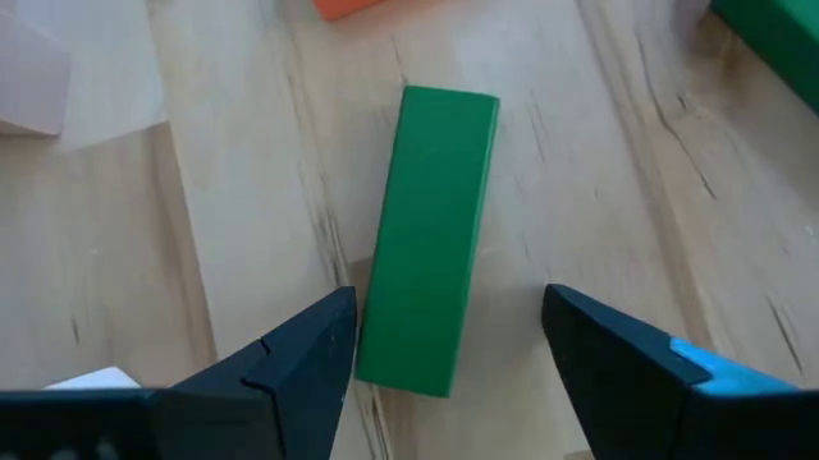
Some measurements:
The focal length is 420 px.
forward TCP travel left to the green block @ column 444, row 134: 0.7 cm.
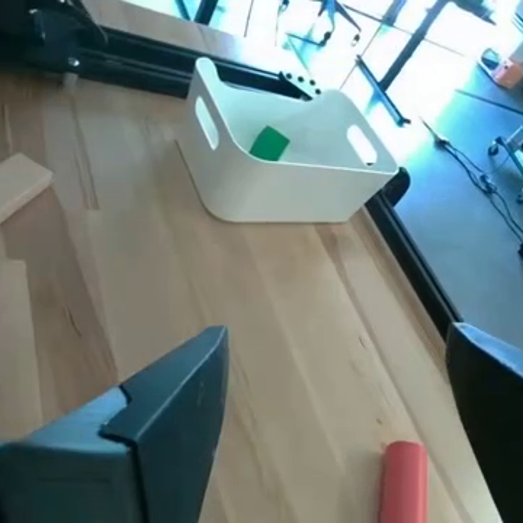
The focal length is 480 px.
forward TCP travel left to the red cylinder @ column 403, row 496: 14.8 cm.
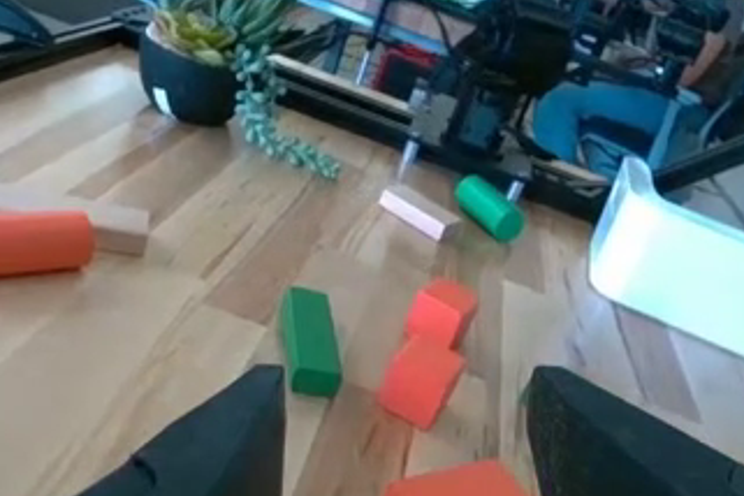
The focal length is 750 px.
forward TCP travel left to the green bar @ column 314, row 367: 23.0 cm.
